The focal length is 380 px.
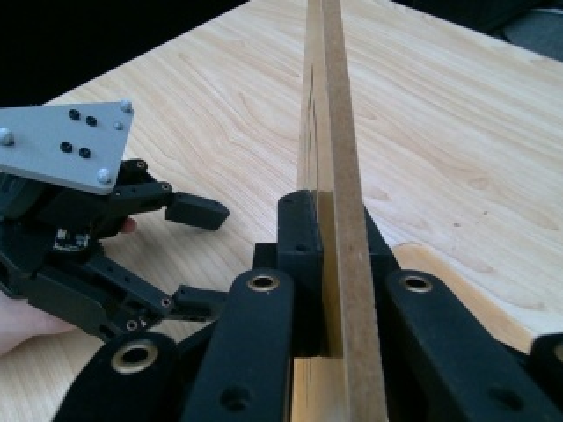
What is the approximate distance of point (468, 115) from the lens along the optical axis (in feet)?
1.06

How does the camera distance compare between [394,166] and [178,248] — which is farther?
[394,166]

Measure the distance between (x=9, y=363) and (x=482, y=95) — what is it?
41.4 cm

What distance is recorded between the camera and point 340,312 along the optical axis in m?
0.07

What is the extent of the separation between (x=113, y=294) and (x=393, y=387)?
0.16m

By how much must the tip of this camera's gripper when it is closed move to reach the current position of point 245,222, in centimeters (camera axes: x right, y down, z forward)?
(-3.7, 0.0, 17.4)

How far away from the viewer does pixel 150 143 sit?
35.3 cm

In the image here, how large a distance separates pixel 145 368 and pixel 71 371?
219mm

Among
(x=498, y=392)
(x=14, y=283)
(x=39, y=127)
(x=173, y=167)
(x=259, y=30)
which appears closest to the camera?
(x=498, y=392)

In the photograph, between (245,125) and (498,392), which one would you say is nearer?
(498,392)

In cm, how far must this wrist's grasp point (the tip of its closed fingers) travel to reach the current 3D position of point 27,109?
12.5

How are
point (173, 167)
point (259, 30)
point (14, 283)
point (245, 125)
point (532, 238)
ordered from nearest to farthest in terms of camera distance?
point (14, 283), point (532, 238), point (173, 167), point (245, 125), point (259, 30)

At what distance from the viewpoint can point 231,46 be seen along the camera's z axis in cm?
43.4

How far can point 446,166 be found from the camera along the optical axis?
294 millimetres

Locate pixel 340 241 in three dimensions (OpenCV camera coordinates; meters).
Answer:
(0.011, 0.006, 0.070)

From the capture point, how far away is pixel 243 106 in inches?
14.48

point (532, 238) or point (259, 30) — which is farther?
point (259, 30)

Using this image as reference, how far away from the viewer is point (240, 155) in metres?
0.33

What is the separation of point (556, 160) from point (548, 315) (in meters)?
0.13

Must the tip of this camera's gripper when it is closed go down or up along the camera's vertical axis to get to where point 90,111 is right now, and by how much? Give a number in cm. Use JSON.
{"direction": "up", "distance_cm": 5.3}

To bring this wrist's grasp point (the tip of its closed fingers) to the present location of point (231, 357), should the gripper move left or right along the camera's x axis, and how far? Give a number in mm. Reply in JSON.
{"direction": "left", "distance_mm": 18}

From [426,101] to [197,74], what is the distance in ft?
0.77

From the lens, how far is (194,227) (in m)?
0.29

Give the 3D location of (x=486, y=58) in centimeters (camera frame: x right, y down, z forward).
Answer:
(19.9, -14.8, 36.7)

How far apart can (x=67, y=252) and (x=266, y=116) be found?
8.67 inches

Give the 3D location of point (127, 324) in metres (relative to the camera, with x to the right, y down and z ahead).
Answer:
(-0.078, 0.058, 0.194)

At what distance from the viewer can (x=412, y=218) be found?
0.27 meters
